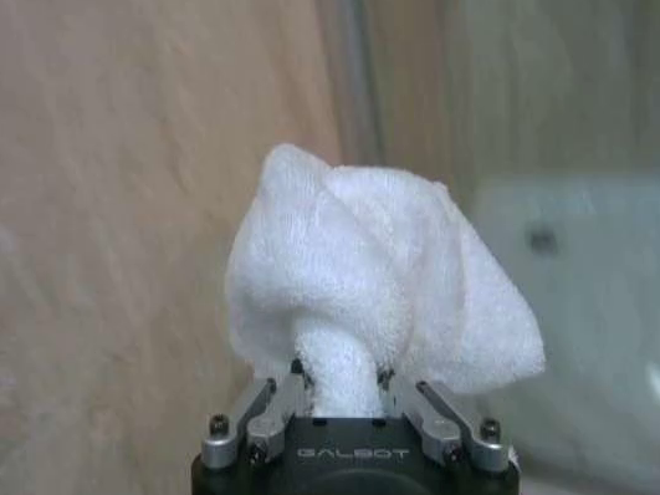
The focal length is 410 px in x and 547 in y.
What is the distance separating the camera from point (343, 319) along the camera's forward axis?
0.18 meters

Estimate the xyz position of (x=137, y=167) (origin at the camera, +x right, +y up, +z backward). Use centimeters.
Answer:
(-13.7, 4.3, -28.4)

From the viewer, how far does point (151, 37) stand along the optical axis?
0.29 metres

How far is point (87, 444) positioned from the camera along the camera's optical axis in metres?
0.26

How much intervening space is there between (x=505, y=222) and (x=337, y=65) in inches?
10.04

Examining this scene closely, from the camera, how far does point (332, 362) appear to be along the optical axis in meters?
0.18

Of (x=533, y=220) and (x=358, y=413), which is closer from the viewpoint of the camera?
(x=358, y=413)

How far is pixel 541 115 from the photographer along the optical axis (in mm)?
469

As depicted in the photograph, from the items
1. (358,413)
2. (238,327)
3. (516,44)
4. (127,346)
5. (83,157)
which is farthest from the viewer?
(516,44)

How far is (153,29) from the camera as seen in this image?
0.29 meters

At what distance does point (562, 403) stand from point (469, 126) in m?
0.32

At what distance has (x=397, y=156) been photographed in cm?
53.6

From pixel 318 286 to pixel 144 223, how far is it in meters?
0.17

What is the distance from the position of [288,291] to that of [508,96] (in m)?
0.40

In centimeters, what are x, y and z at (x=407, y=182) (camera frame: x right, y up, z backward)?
(4.0, 2.6, -21.6)

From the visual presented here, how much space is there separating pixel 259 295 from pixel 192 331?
0.16 meters

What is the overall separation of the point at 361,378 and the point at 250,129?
0.843 feet

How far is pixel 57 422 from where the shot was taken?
0.25 m

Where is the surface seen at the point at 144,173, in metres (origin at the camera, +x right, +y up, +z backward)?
(-0.134, 0.040, -0.289)

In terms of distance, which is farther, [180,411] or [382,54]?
[382,54]

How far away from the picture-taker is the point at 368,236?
0.636ft

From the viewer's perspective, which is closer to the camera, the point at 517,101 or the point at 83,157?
the point at 83,157

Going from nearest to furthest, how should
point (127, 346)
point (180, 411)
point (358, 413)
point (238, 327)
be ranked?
point (358, 413) → point (238, 327) → point (127, 346) → point (180, 411)
